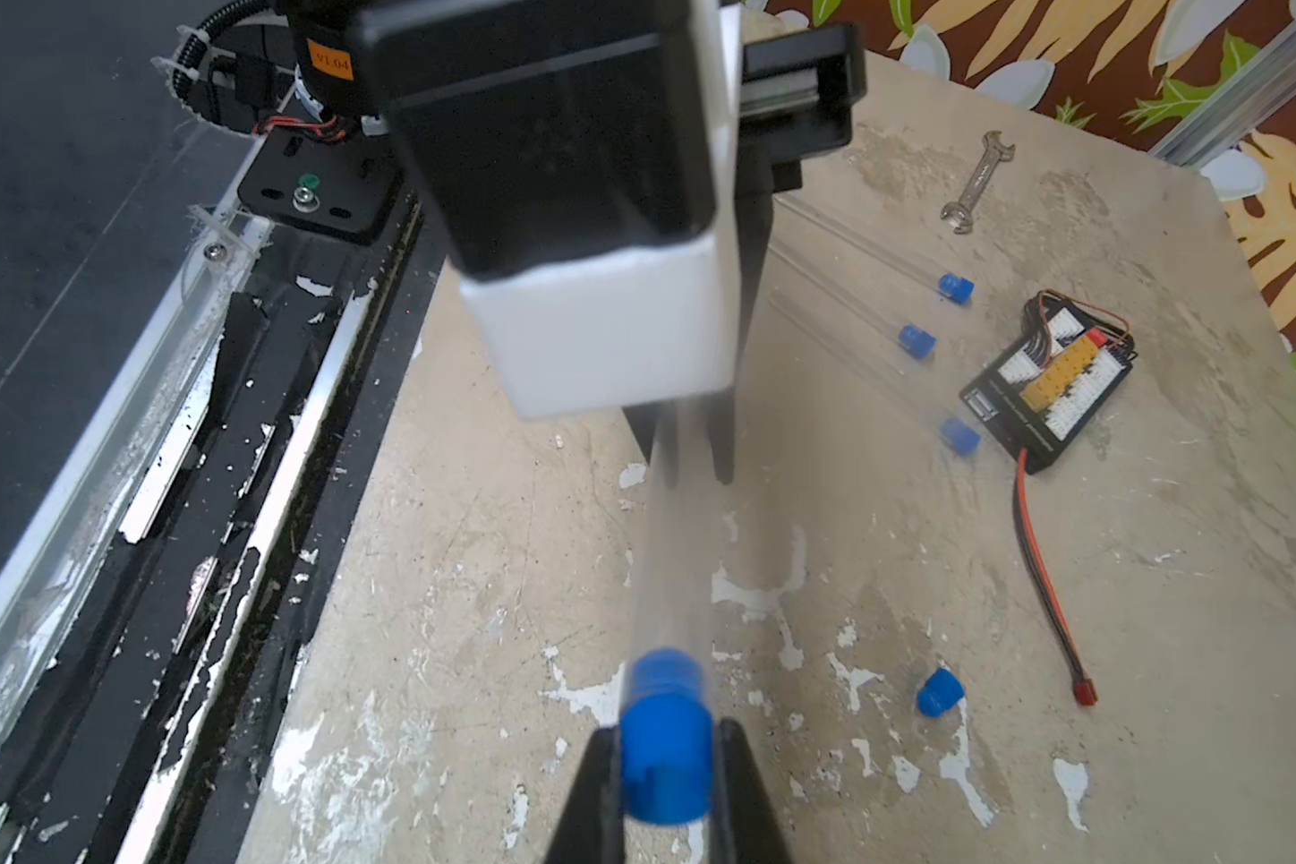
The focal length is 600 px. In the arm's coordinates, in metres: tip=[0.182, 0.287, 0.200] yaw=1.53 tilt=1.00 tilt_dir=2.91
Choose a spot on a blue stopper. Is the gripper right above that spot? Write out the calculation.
Blue stopper: at (666, 765)
Where the gripper would land: (660, 763)
Gap right in the picture: about -0.002 m
Gap up in the picture: about -0.001 m
Picture right, in the arm's axes = (cos(yaw), sin(yaw)) = (cos(1.53), sin(1.53)) = (0.041, 0.999)
Picture up, in the arm's axes = (-sin(yaw), cos(yaw)) = (-0.999, 0.041)
Move = gap right * picture right + gap up * picture up = -0.002 * (0.041, 0.999) + (-0.001) * (-0.999, 0.041) = (0.001, -0.002) m
New position = tip + move = (0.182, 0.287) + (0.001, -0.002) = (0.183, 0.285) m
Distance to move = sqrt(0.001^2 + (-0.002)^2) = 0.002 m
Lined up (within 0.02 m)? 0.002 < 0.02, so yes
